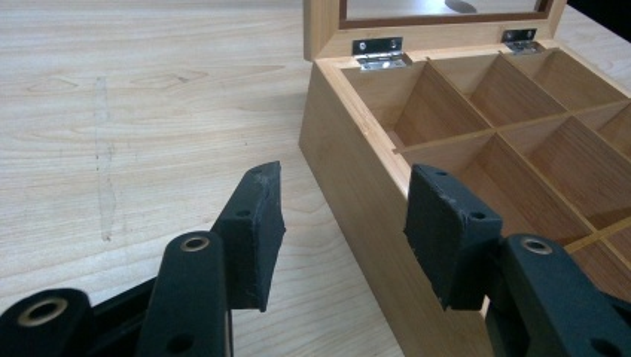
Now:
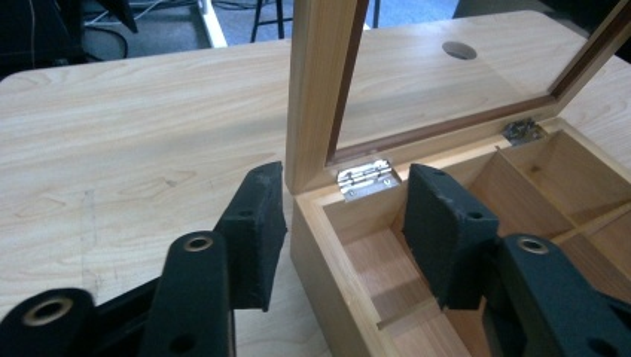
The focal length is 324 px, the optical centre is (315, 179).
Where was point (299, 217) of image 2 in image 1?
[318, 76]
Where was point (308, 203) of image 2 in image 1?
[327, 64]
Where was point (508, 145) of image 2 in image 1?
[509, 51]
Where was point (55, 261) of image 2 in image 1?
[68, 129]
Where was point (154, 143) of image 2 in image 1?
[165, 46]
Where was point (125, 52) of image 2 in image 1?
hidden
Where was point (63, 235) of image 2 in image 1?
[75, 110]
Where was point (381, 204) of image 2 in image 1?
[391, 89]
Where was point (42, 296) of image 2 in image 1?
on the gripper
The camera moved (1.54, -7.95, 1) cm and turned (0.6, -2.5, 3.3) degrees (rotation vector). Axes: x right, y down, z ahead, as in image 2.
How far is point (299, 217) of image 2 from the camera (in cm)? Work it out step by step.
Match in image 1: (318, 76)
Lens distortion: small
With the camera's turn undone = (318, 76) rotated by (-0.6, 2.5, -3.3) degrees = (326, 79)
Shift in y = 79 - 217 = -138 px
Pixels from centre = 79 - 179 = -100 px
Depth = (focal length * move down - pixels from centre * move ahead) / shift = (324 * (-7.95) - (-100) * 1) / (-138) = (-2575.8 - (-100)) / (-138) = -2475.8 / (-138) = 17.9 cm
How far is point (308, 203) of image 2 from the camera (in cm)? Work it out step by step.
Match in image 1: (327, 64)
Lens distortion: small
With the camera's turn undone = (327, 64) rotated by (-0.6, 2.5, -3.3) degrees = (335, 67)
Shift in y = 67 - 203 = -136 px
Pixels from centre = 67 - 179 = -112 px
Depth = (focal length * move down - pixels from centre * move ahead) / shift = (324 * (-7.95) - (-112) * 1) / (-136) = (-2575.8 - (-112)) / (-136) = -2463.8 / (-136) = 18.1 cm
